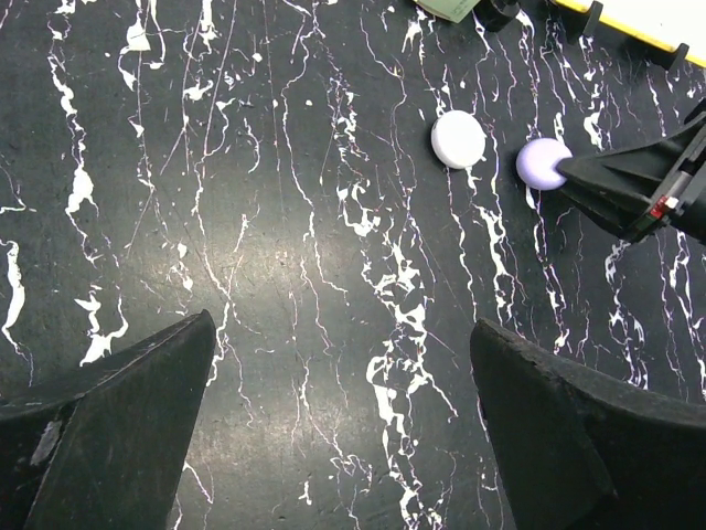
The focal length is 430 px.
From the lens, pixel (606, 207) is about 15.4 inches away.
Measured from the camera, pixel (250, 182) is 12.0 inches away.
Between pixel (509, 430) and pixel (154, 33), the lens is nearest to pixel (509, 430).
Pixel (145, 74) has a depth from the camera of 11.2 inches.
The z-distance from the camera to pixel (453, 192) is 14.7 inches.
